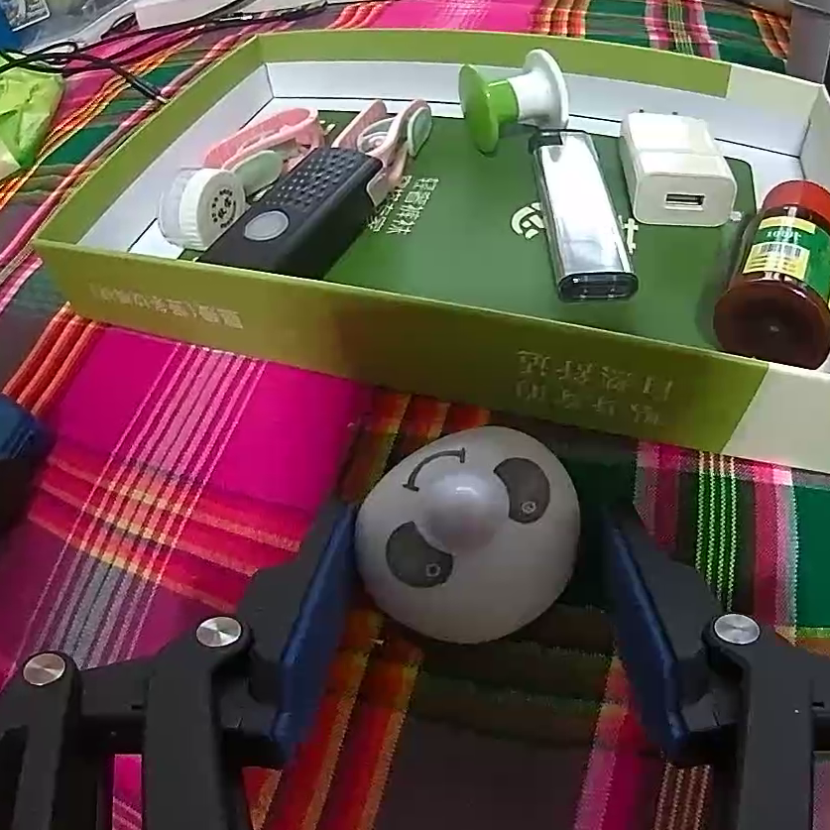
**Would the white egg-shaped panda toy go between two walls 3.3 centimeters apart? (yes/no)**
no

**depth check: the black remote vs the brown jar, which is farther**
the black remote

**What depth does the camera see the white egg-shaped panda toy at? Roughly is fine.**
around 10 centimeters

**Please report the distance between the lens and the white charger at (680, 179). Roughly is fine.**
around 17 centimeters

